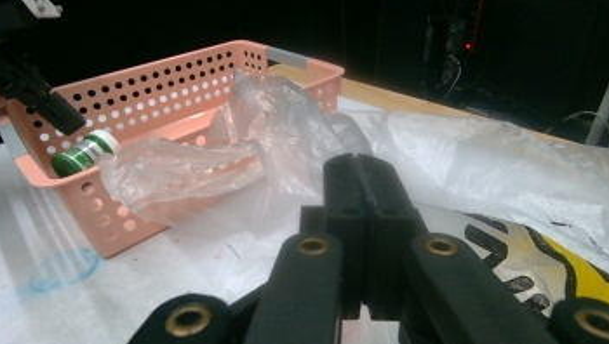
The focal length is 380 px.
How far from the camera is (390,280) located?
79 millimetres

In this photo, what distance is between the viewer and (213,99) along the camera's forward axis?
1.827ft

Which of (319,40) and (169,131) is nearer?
(169,131)

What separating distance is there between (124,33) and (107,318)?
101.8 centimetres

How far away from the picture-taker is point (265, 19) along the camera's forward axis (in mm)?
1421

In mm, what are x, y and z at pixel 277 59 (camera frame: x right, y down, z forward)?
(-34, -145, 491)

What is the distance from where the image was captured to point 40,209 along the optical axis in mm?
380

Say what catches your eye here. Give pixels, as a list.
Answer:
- bag [495,153]

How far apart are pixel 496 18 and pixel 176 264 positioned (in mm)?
1952

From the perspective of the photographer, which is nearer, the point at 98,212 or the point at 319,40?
the point at 98,212

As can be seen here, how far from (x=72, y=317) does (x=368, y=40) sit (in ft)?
5.296

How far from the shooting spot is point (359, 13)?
5.207 ft

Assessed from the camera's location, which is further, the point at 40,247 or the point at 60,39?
the point at 60,39

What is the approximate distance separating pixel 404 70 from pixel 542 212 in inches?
61.70

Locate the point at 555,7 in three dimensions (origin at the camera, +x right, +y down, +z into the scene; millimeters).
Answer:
(1031, -675, 1489)

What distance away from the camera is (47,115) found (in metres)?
0.381

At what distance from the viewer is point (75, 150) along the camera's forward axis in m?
0.392

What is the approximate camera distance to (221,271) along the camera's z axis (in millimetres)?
292
